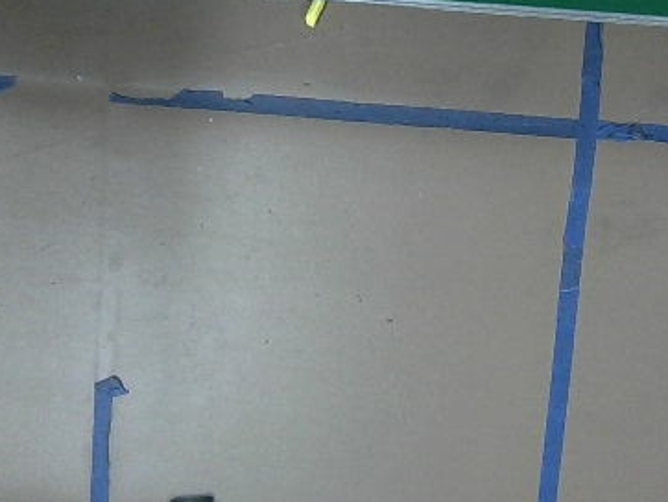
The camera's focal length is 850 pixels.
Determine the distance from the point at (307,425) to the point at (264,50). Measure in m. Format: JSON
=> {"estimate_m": 0.206}
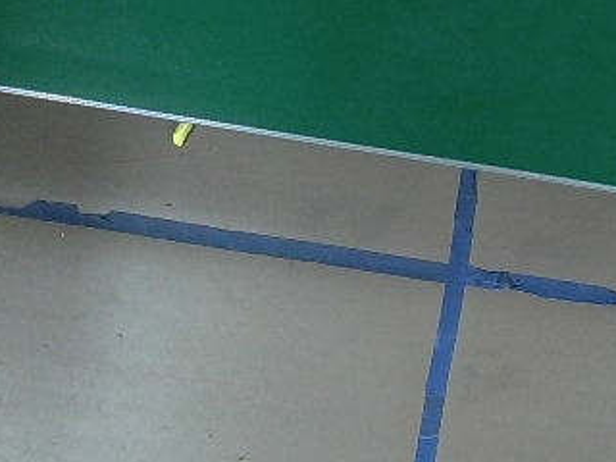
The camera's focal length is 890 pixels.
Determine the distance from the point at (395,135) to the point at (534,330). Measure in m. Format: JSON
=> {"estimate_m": 0.139}
